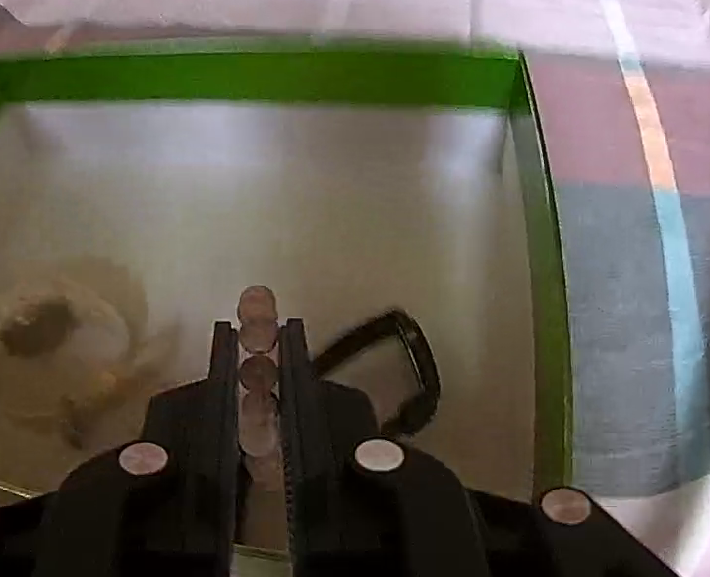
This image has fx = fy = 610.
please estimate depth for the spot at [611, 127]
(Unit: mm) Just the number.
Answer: 310
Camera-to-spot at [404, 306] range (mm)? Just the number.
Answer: 252
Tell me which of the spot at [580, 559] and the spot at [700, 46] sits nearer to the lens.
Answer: spot at [580, 559]
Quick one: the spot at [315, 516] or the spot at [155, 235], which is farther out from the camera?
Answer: spot at [155, 235]
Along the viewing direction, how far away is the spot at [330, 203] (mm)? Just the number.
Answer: 284
